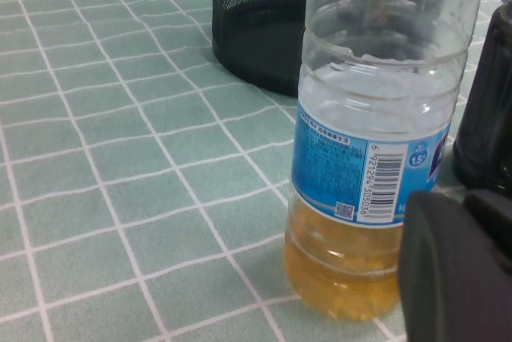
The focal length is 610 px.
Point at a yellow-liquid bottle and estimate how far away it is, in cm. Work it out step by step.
Pixel: (384, 108)
Endpoints: (300, 69), (457, 95)
Apparent size = √((457 − 300)² + (95 − 69)²) = 159 px
Actual size ≈ 6.0 cm
Depth = focal length × actual size ÷ apparent size = 610 × 6.0 ÷ 159 = 23.0 cm
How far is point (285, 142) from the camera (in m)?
0.41
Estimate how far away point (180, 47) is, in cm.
52.4
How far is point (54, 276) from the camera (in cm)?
30.7
